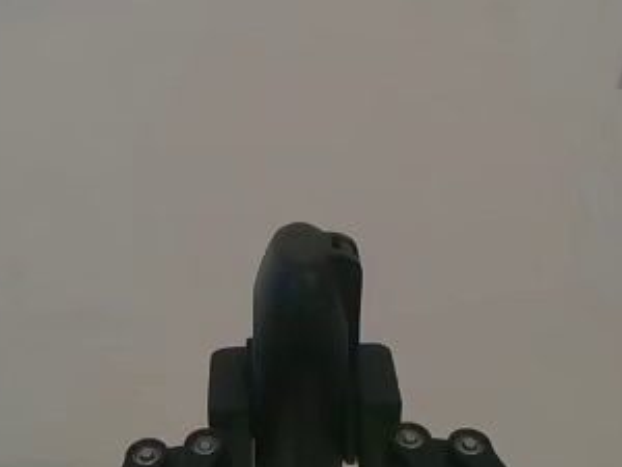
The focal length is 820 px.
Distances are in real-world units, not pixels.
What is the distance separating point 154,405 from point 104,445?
0.164ft

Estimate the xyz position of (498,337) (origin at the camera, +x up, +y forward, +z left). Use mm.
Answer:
(-65, 519, -117)

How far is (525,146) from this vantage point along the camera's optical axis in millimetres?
485

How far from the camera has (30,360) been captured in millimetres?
552

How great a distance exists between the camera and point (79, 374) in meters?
0.552

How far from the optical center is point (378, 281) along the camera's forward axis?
0.514 metres

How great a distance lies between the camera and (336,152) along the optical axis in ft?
1.615

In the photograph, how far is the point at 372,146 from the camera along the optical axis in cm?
49.0

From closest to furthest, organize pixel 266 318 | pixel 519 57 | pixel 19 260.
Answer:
pixel 266 318
pixel 519 57
pixel 19 260

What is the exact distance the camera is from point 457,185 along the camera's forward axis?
493 millimetres

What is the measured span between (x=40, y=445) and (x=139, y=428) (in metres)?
0.077

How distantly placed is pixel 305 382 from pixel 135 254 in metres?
0.383

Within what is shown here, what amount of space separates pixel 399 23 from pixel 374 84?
37 mm

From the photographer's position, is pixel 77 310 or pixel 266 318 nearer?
pixel 266 318

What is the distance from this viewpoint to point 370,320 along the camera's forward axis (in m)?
0.523

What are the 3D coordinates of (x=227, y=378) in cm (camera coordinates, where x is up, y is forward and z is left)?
(-2.9, 16.3, 1.7)

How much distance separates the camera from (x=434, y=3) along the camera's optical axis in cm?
46.8

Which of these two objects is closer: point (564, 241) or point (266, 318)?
point (266, 318)

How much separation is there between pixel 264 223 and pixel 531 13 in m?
0.199

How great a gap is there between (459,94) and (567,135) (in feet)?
0.221

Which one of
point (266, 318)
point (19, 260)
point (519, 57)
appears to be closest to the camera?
point (266, 318)

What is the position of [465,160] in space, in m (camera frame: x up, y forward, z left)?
(0.043, 0.489, -0.091)

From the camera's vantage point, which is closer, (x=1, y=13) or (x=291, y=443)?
(x=291, y=443)
